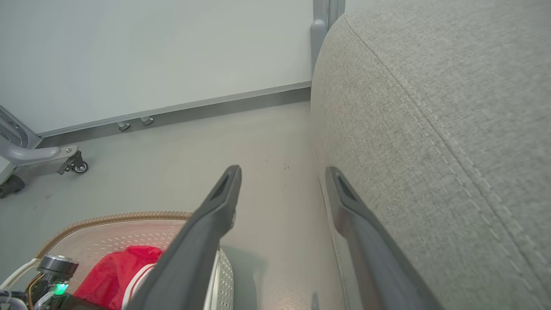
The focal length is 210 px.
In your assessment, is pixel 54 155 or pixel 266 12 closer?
pixel 266 12

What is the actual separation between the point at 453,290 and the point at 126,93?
760mm

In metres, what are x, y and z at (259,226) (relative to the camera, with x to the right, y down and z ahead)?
(-0.031, 0.149, 0.434)

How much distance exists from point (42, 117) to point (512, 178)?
1004 mm

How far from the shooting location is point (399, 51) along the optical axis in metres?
0.164

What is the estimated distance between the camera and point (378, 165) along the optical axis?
143mm

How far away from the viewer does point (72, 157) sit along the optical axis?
1.925 feet

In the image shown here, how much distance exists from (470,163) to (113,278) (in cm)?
48.6

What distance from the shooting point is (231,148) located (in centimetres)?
59.2

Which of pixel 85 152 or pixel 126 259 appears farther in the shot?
pixel 85 152

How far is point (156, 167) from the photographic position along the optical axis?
0.593 meters

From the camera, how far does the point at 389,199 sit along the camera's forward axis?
5.13 inches

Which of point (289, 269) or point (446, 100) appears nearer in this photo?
point (446, 100)

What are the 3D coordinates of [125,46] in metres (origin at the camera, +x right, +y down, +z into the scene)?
(-0.370, -0.267, 0.509)

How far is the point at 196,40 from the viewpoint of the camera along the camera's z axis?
0.517m

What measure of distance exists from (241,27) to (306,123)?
0.975 feet

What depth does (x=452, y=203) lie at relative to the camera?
98mm

